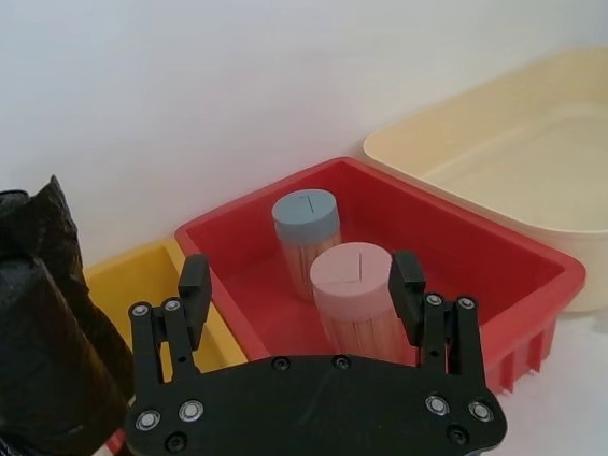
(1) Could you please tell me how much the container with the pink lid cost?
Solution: The photo can't show its price.
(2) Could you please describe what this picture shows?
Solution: A black two-fingered gripper is held in front of a red bin containing two lidded cylindrical containers, with a yellow bin, a cream-coloured tub and a dark, crinkled object around it.
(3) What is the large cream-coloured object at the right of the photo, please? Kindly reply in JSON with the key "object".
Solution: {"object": "plastic tub"}
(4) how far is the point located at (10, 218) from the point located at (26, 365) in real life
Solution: roughly 4 inches
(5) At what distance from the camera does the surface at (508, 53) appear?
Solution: roughly 19 inches
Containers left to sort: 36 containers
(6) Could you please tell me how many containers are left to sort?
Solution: 36 containers
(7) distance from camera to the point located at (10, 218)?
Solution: roughly 9 inches
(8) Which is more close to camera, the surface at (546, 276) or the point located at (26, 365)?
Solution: the point located at (26, 365)
